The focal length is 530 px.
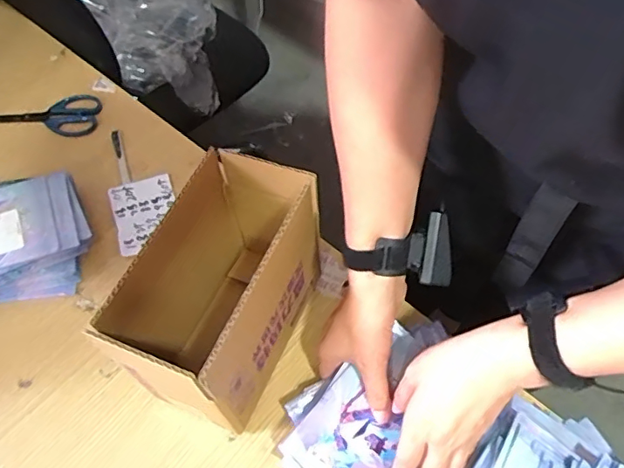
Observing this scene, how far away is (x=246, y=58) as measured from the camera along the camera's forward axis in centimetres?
117.6

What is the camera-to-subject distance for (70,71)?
857 mm

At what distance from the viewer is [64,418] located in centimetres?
58.3

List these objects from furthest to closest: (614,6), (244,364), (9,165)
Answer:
(9,165) → (244,364) → (614,6)

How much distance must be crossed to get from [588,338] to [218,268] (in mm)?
404

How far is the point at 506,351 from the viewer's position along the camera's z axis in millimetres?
417

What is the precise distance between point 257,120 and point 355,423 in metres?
1.51

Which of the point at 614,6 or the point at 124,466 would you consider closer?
the point at 614,6

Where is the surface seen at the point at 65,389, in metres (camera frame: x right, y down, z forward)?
(-0.280, 0.177, 0.599)

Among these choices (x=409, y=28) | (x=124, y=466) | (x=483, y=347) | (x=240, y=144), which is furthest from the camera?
(x=240, y=144)

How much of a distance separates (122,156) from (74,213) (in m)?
0.13

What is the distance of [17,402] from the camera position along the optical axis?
593 millimetres

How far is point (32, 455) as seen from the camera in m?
0.56

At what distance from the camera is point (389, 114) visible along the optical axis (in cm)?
40.9

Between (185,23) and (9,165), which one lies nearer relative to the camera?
(9,165)

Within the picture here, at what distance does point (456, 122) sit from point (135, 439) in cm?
48.6

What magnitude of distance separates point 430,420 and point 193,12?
40.57 inches

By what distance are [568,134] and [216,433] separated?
0.46 metres

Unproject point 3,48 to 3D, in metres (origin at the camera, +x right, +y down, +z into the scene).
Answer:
(-0.536, -0.323, 0.917)

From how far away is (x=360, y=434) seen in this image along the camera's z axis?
0.53 meters

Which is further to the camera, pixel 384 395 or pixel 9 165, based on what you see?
pixel 9 165

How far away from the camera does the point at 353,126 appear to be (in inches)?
16.33

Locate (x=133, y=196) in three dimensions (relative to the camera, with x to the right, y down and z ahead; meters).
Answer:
(-0.247, -0.051, 0.729)
